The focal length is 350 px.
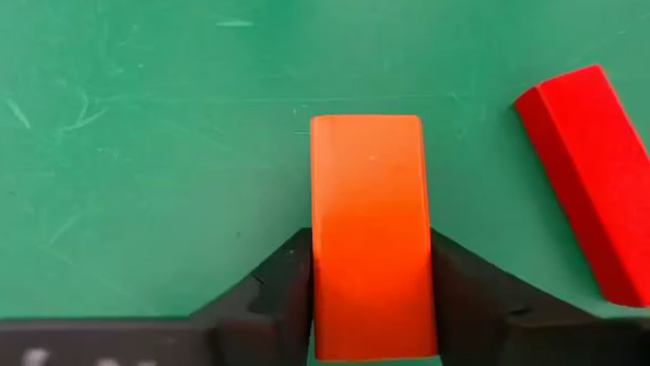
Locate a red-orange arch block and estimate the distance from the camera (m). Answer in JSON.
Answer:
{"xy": [369, 205], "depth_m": 0.089}

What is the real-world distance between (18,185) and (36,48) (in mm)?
47

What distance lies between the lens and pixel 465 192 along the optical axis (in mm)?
117

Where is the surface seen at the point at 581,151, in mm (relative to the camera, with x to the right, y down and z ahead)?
(78, -10, 105)

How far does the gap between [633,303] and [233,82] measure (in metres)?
0.141

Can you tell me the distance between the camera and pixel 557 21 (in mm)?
131

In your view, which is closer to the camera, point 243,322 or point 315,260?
point 243,322

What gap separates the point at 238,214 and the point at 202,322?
3.11 inches

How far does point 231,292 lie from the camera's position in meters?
0.066

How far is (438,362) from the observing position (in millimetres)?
107

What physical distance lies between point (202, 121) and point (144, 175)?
25 mm

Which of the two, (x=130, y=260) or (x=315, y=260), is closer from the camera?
(x=315, y=260)

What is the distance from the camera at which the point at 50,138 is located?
0.115m

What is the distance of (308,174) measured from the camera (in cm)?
11.6

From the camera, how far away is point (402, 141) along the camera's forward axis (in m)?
0.092

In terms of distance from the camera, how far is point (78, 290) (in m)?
0.106

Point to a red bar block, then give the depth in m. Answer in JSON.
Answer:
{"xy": [593, 184], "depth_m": 0.103}

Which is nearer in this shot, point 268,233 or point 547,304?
point 547,304

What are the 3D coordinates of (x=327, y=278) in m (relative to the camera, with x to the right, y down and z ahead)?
(0.001, 0.023, 0.086)
